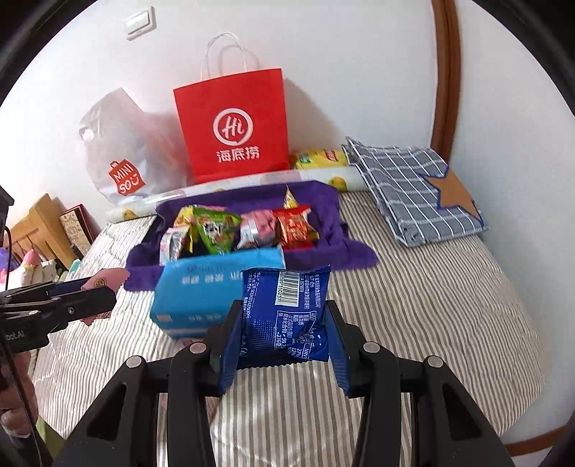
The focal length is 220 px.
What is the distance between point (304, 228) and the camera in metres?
0.316

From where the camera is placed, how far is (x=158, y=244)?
1.182ft

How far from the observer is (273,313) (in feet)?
0.357

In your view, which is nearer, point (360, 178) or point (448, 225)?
point (448, 225)

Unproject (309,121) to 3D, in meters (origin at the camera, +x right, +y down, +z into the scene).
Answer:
(0.064, -0.330, 0.501)

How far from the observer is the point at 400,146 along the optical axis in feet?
1.772

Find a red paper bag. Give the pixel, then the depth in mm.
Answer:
[234, 126], 401 mm

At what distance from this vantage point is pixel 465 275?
0.268 m

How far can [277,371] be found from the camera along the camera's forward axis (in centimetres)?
20.7

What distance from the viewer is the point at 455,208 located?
1.164ft

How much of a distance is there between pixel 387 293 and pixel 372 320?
1.88 inches

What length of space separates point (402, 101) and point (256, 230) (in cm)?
54.3

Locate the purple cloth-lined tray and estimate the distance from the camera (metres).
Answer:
(323, 248), 0.285 metres

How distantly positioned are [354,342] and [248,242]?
0.787 ft

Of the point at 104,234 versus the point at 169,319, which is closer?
the point at 169,319

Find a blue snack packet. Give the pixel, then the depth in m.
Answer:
[286,313], 0.109 m

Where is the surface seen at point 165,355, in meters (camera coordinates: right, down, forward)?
(-0.145, 0.129, 0.220)

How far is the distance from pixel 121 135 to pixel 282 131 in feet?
1.156

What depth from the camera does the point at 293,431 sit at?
158mm

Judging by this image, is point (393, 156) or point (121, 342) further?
point (393, 156)
